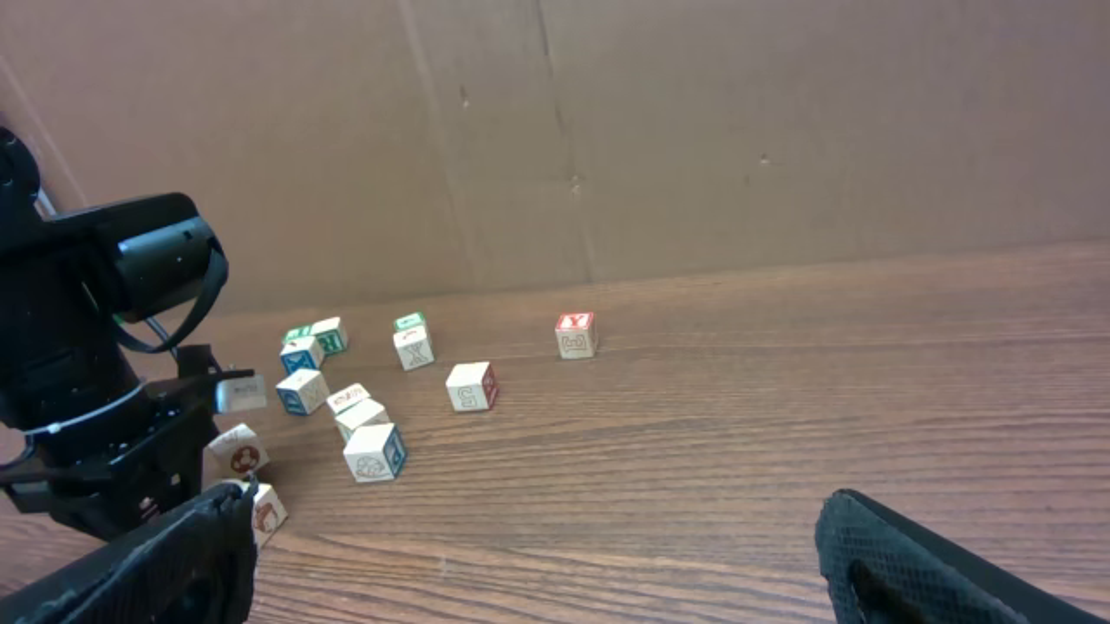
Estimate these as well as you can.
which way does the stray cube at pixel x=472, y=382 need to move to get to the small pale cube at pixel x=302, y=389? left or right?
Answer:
left
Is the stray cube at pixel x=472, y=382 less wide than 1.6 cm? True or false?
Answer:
False
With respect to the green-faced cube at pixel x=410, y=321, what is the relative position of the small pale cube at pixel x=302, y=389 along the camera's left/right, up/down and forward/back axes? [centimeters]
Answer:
left 8.2, down 6.0, back 6.7
